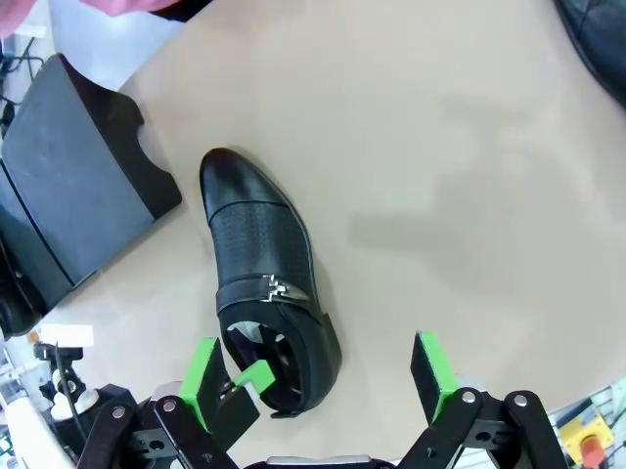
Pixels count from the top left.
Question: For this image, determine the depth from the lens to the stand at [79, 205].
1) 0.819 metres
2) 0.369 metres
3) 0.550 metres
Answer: 2) 0.369 metres

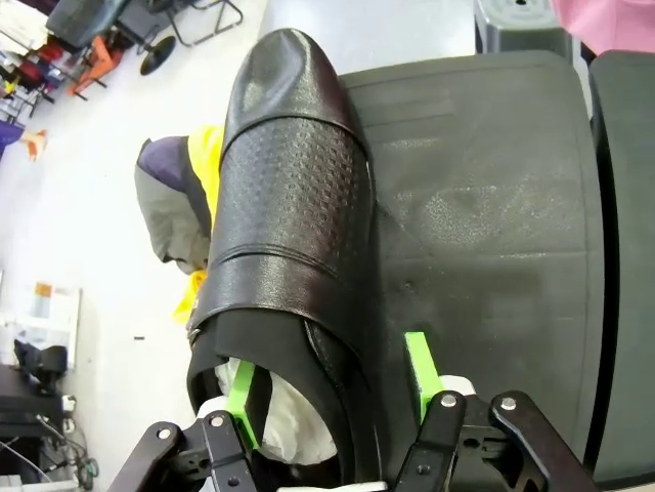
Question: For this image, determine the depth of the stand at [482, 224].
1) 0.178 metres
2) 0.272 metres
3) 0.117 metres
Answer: 1) 0.178 metres

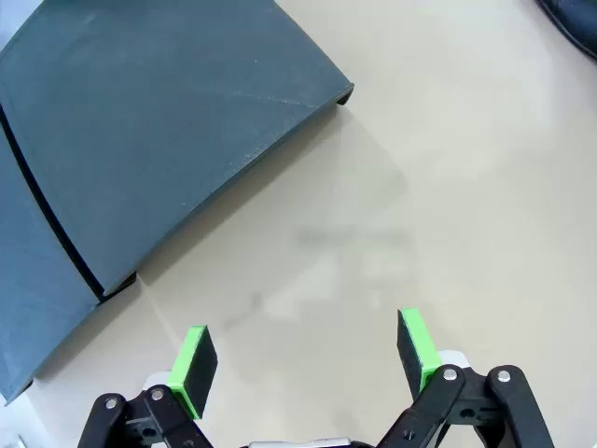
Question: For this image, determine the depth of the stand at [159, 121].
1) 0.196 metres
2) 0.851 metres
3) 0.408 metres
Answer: 1) 0.196 metres

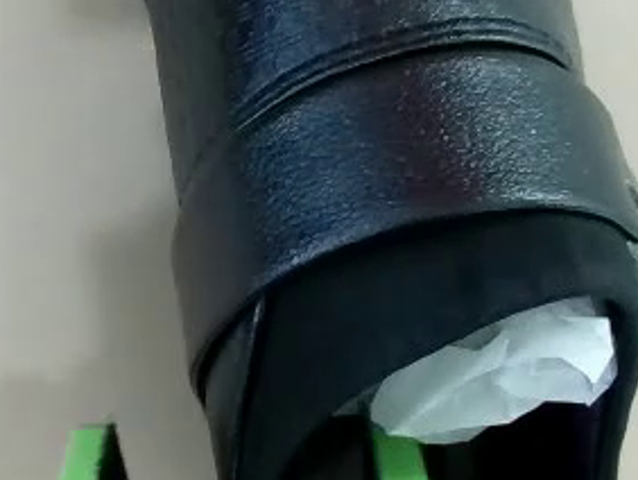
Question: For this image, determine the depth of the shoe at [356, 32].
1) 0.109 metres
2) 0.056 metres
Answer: 1) 0.109 metres

